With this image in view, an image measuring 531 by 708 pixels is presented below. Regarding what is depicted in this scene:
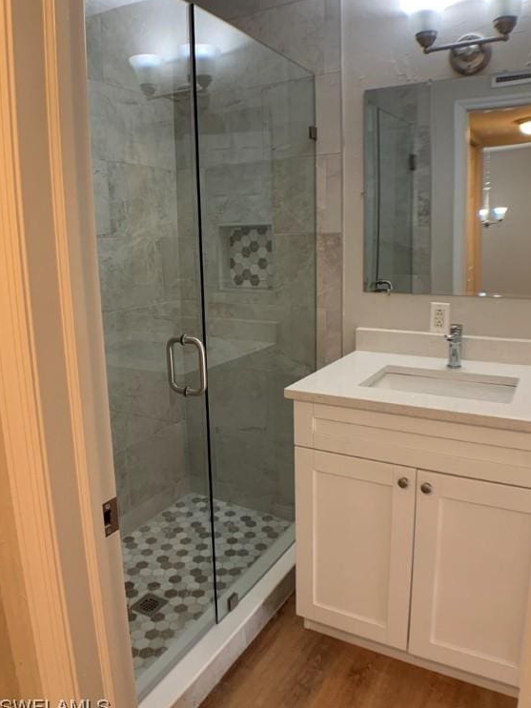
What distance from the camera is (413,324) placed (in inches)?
88.0

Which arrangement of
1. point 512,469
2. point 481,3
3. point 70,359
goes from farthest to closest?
1. point 481,3
2. point 512,469
3. point 70,359

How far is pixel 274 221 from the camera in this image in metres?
2.40

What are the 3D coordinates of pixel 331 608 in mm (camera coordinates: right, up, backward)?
(222, -857, -1906)

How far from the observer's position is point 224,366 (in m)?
2.27

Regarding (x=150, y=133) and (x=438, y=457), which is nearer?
(x=438, y=457)

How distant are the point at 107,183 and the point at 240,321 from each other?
74 centimetres

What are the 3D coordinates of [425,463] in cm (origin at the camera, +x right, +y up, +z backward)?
(47, -32, -166)

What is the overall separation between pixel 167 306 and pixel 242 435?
640 millimetres

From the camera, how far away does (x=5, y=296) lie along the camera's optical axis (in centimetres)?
78

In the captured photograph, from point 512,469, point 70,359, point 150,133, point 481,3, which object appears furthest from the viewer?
point 150,133

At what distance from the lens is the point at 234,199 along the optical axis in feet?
7.41

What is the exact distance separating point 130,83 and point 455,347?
1.57 metres

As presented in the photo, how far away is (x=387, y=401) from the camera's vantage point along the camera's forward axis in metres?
1.67

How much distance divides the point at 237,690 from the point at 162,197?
178 centimetres

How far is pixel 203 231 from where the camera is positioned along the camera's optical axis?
6.85ft

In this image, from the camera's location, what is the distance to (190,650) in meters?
1.83

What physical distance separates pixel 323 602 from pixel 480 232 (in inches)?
55.3

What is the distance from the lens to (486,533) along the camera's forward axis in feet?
5.27

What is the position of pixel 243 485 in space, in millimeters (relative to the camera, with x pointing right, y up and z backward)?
(-95, -572, -2464)

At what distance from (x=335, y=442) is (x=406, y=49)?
1455mm

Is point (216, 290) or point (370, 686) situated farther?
point (216, 290)

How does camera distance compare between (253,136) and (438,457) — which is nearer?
(438,457)
